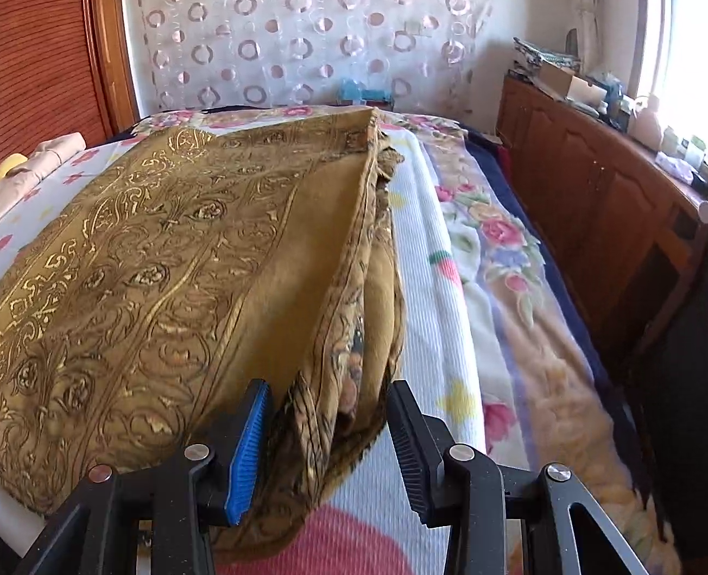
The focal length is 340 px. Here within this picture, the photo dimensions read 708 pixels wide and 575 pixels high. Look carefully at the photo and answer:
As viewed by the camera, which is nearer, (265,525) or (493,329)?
(265,525)

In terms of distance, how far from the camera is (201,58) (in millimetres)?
1557

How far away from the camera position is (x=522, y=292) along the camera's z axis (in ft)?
1.81

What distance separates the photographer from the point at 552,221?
4.154 ft

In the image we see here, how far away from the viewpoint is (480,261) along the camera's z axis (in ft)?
2.02

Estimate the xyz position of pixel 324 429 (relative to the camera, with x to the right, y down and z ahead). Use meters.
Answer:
(-0.008, 0.042, 0.094)

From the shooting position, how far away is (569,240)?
3.742 ft

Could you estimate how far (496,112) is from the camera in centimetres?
175.6

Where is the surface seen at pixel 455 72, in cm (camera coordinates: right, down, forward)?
(60.5, -124.1, 160.1)

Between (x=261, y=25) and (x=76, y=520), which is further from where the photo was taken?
(x=261, y=25)

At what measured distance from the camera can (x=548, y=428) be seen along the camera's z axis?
38.4 cm

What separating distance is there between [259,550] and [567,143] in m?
1.55

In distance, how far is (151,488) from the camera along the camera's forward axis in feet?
0.19

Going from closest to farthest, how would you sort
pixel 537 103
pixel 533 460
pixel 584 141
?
1. pixel 533 460
2. pixel 584 141
3. pixel 537 103

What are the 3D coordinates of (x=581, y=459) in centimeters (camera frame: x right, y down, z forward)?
(32.4, 22.9, 34.6)

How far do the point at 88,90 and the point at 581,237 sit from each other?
1988mm

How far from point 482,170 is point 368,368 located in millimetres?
1037

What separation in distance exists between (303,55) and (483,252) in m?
1.68

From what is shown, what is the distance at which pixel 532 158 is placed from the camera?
1409mm

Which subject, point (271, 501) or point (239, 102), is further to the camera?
point (239, 102)

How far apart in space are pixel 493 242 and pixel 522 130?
1260 millimetres

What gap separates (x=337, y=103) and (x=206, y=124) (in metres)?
0.84

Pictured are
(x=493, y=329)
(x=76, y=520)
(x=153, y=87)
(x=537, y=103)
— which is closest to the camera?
(x=76, y=520)
